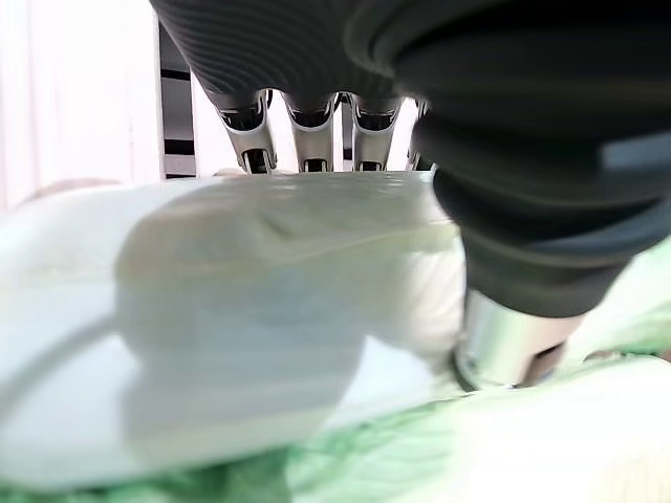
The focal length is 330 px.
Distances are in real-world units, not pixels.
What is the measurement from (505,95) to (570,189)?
1.5 cm

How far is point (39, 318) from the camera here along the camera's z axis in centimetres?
6.3

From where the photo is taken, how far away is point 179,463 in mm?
84

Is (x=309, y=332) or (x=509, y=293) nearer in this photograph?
(x=509, y=293)

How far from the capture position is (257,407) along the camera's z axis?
85 millimetres

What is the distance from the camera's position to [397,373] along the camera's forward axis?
0.298ft

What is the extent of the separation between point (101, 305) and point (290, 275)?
4.2cm

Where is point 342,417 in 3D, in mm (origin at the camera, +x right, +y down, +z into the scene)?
(0, 39, 88)

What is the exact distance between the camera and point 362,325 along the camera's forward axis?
93 millimetres

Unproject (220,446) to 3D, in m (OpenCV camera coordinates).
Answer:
(-0.031, 0.045, 0.084)

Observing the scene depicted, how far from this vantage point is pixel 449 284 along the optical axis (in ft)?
0.314

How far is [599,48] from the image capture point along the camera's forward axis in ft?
0.115

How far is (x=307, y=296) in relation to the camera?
0.091 m

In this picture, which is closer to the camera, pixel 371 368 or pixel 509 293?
pixel 509 293

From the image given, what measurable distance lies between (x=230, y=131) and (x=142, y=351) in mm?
83

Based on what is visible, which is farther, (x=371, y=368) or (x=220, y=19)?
(x=371, y=368)

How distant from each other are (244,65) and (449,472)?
0.117 metres

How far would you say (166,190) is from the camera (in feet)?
0.250

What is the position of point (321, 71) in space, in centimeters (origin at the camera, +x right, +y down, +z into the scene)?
(-0.5, -4.4, 7.2)

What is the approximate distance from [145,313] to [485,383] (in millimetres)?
83

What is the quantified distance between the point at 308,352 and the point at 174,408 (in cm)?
3.5
